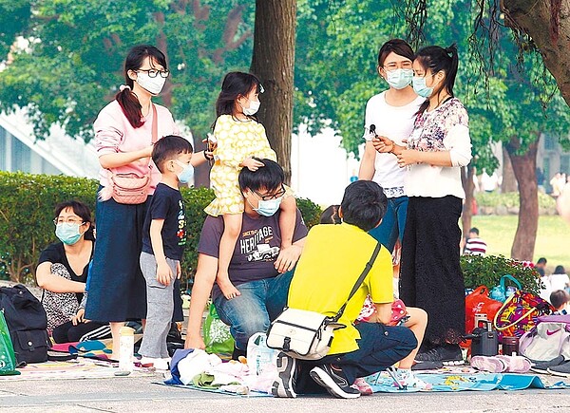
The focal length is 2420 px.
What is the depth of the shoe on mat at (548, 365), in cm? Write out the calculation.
Opposite edges: (532, 370), (569, 360)
Actual size ~ 23.7 cm
Apparent size = sqrt((569 - 532)**2 + (370 - 360)**2) = 38 px
Distance from the camera = focal length * actual size / apparent size = 2420 * 23.7 / 38 = 1509.3 cm
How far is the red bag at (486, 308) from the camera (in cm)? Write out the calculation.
Opposite edges: (471, 291), (471, 332)
Actual size ~ 27.9 cm
Apparent size = 332 - 291 = 41 px
Distance from the camera = focal length * actual size / apparent size = 2420 * 27.9 / 41 = 1646.8 cm
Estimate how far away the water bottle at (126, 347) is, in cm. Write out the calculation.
Opposite edges: (127, 326), (125, 374)
Actual size ~ 27.7 cm
Apparent size = sqrt((127 - 125)**2 + (374 - 326)**2) = 48 px
Distance from the camera = focal length * actual size / apparent size = 2420 * 27.7 / 48 = 1396.5 cm
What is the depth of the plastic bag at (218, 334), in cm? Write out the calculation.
Opposite edges: (212, 303), (222, 357)
Actual size ~ 35.2 cm
Apparent size = sqrt((222 - 212)**2 + (357 - 303)**2) = 55 px
Distance from the camera = focal length * actual size / apparent size = 2420 * 35.2 / 55 = 1548.8 cm
